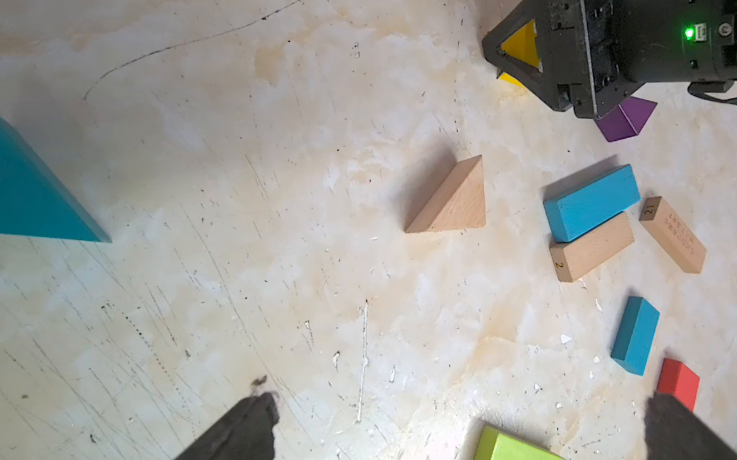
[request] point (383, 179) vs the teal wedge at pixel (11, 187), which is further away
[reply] Point (383, 179).
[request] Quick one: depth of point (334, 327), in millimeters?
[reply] About 239 millimetres.
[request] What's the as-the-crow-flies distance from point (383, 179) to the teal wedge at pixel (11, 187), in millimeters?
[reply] About 153 millimetres.
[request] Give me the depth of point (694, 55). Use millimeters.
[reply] About 163 millimetres.
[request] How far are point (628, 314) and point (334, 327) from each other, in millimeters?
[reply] About 234 millimetres.
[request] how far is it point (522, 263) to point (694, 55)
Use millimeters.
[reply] About 158 millimetres.
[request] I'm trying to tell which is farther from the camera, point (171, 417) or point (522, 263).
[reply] Point (522, 263).
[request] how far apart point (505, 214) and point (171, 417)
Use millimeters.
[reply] About 207 millimetres.
